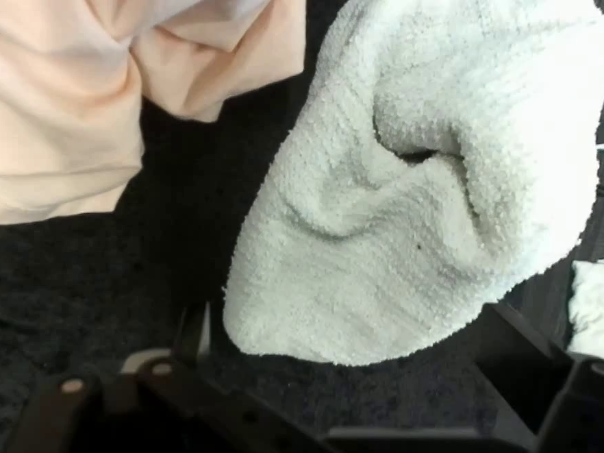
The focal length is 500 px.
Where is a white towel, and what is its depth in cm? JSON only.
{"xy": [405, 227], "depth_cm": 21.8}
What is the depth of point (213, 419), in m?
0.091
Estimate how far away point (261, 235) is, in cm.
22.8
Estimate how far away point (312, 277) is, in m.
0.235
